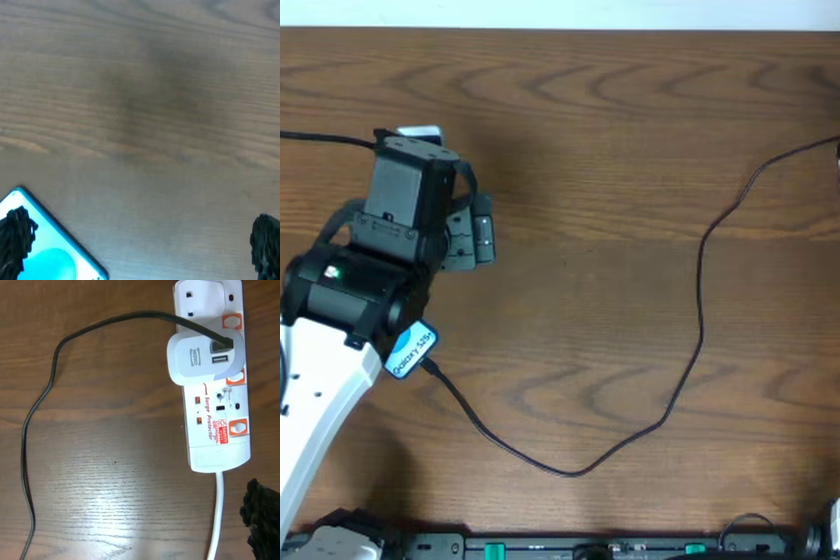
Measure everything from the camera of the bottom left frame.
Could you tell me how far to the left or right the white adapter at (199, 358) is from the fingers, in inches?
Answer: right by 3.2 inches
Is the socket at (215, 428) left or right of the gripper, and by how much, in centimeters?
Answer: right by 11.3 centimeters
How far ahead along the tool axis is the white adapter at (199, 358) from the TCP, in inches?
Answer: 6.2 inches
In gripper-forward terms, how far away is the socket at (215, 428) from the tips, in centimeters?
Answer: 16.8 centimeters
